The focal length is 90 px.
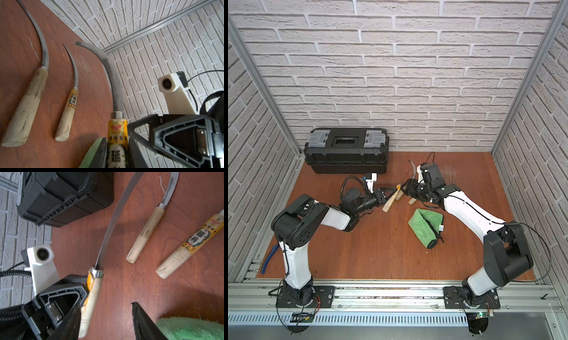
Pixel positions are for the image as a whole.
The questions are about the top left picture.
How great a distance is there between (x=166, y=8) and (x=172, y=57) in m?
0.271

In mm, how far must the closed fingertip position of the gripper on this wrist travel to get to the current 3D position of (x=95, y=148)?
169

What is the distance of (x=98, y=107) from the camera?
40.4cm

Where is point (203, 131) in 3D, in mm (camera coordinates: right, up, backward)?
(123, -59, -116)

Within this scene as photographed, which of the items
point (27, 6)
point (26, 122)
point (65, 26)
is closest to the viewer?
point (26, 122)

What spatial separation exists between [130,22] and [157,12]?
0.559 ft

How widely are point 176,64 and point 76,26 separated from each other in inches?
24.20

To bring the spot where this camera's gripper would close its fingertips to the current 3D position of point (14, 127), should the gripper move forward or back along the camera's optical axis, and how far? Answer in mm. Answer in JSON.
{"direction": "forward", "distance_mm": 33}

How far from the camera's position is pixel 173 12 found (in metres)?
0.598

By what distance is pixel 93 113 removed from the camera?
347 millimetres

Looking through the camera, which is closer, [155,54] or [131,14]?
[131,14]

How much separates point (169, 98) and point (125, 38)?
22.99 inches

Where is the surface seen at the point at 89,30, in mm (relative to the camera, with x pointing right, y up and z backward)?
(-114, 263, -515)

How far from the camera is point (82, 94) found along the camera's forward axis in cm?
32.5

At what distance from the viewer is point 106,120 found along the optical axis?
1.420 feet

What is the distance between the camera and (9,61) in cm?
17.0

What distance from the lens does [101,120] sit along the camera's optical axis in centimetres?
38.2

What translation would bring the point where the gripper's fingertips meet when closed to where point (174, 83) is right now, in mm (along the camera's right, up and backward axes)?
(108, 53, -72)

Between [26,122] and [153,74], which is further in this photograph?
[153,74]

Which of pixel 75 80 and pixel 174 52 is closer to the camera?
pixel 75 80

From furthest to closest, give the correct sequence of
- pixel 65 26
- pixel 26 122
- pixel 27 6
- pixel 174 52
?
pixel 174 52
pixel 65 26
pixel 27 6
pixel 26 122

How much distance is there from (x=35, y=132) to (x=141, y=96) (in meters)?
0.582

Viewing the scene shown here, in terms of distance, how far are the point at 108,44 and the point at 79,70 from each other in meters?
0.397

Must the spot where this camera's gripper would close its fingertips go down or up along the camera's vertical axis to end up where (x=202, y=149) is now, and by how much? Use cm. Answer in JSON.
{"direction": "down", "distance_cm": 2.6}

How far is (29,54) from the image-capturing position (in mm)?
206

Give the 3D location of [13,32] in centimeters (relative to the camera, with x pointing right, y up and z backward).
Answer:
(-18.4, 9.1, -19.4)

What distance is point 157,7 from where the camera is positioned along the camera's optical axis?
516 mm
